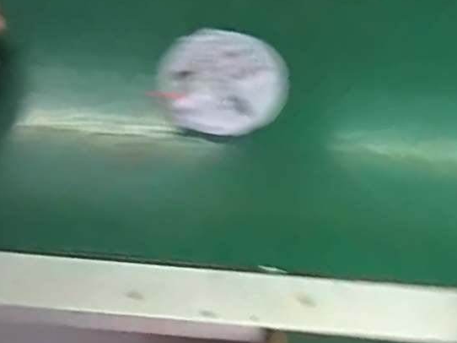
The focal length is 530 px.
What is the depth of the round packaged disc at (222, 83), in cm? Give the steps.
Opposite edges: (156, 83), (289, 83)
True size ≈ 11.8 cm
Size in the image = 289 - 156 = 133 px
Distance from the camera = focal length · true size / size in the image = 530 · 11.8 / 133 = 47.0 cm
